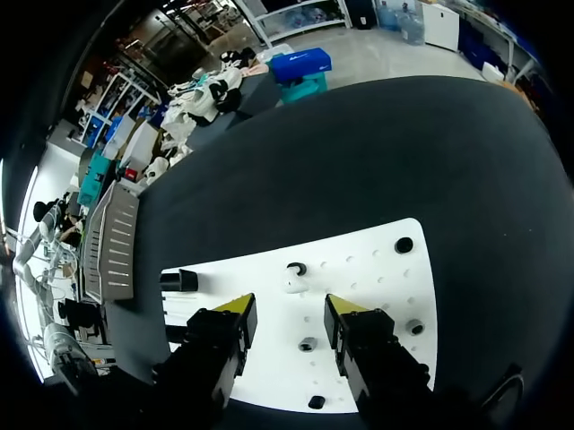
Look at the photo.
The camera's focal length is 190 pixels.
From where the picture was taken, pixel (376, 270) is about five inches away.
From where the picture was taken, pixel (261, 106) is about twenty inches away.
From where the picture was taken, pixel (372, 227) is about five inches away.
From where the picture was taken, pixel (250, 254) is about six inches away.
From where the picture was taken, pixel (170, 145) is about thirty inches away.
